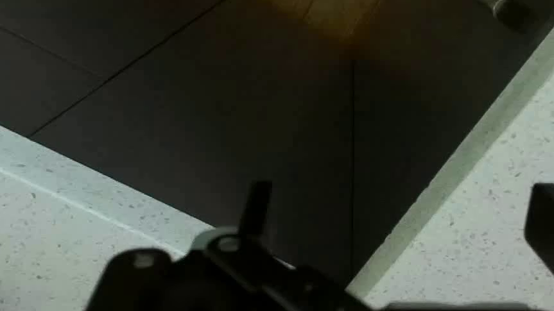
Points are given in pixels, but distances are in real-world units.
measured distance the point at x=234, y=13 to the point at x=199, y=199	550 millimetres
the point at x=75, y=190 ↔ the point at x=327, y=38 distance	796 millimetres
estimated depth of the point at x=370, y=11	1043 millimetres
